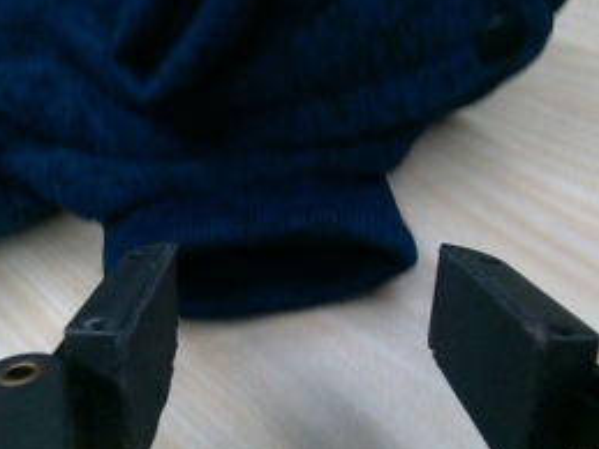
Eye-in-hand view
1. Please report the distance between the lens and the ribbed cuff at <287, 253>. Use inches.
6.3 inches
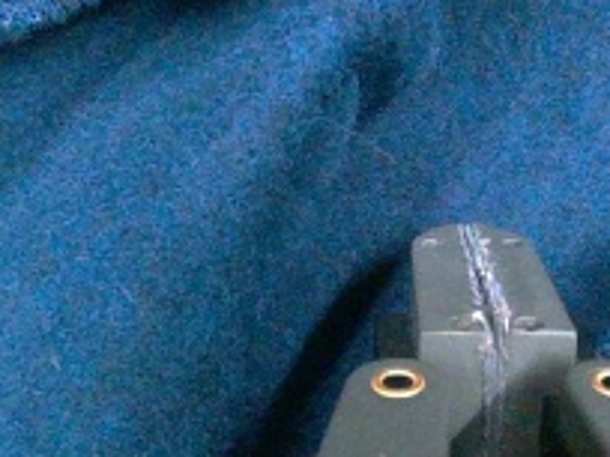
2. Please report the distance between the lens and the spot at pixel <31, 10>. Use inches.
4.2 inches
